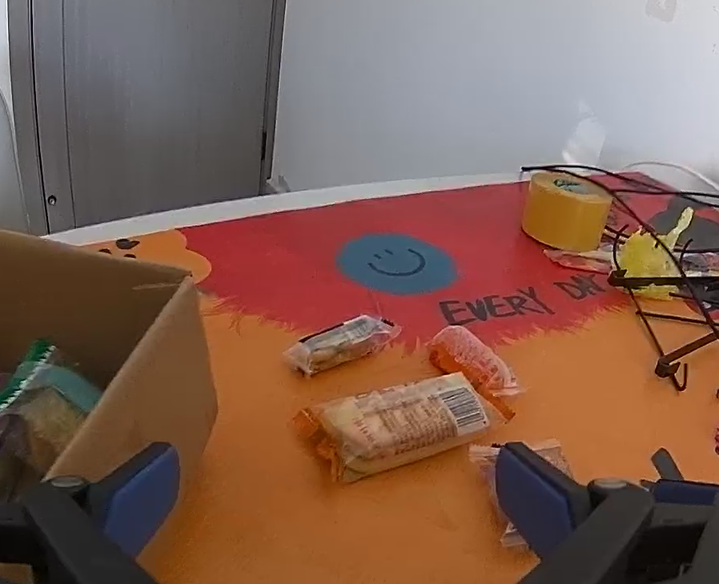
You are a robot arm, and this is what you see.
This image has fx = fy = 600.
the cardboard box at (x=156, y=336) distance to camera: 19 centimetres
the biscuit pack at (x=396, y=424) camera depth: 28 centimetres
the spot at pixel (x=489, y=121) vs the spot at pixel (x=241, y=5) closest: the spot at pixel (x=489, y=121)
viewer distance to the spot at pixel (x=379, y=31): 137 centimetres
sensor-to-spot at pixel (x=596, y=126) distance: 90 centimetres
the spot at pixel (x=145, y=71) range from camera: 168 centimetres
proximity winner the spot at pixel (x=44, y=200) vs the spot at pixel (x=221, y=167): the spot at pixel (x=44, y=200)
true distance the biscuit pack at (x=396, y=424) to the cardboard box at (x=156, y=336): 13 centimetres
